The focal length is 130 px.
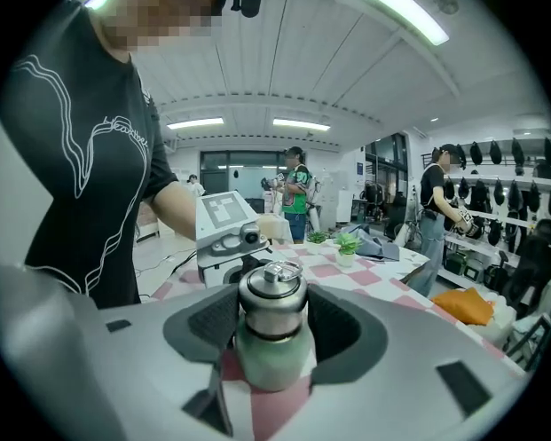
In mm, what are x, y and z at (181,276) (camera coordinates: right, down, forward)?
(-249, 149, 296)

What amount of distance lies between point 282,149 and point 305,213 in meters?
3.364

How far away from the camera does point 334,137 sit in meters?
3.342

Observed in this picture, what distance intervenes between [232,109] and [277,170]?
235.2 centimetres

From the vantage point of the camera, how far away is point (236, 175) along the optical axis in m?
4.130

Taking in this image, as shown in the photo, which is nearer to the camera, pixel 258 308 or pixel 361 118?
pixel 258 308

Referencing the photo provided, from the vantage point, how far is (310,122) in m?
2.207

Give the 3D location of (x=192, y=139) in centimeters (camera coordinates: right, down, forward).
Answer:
(-257.5, -254.3, 341.4)

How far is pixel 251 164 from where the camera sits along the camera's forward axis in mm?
4140

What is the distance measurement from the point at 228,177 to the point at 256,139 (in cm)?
150.4

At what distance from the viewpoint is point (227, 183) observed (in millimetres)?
4127

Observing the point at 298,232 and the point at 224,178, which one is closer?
the point at 298,232

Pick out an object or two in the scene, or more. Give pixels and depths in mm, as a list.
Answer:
- steel lid (271,302): 78 mm

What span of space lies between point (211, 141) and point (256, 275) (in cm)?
468.8

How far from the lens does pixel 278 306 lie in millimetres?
76

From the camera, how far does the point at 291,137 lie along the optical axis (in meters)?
3.695

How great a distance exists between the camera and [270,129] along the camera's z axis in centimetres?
321.7
